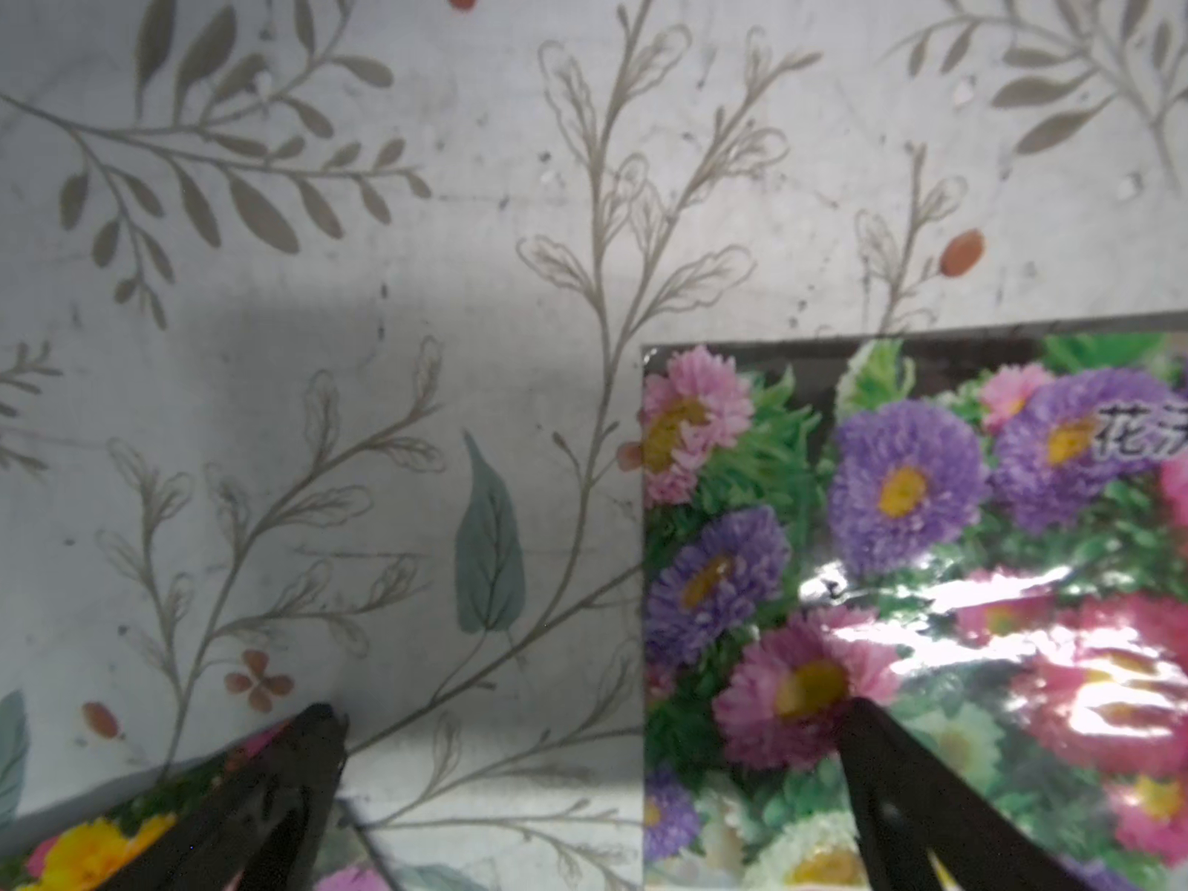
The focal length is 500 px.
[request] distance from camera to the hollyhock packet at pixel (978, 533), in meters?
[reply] 0.090 meters
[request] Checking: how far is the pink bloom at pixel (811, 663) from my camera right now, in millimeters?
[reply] 95 millimeters
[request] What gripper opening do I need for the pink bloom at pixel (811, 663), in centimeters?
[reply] 2.4 centimeters
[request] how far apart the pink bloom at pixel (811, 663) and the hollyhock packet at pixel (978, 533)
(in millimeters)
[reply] 37 millimeters
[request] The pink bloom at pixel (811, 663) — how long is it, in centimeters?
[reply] 3.5 centimeters
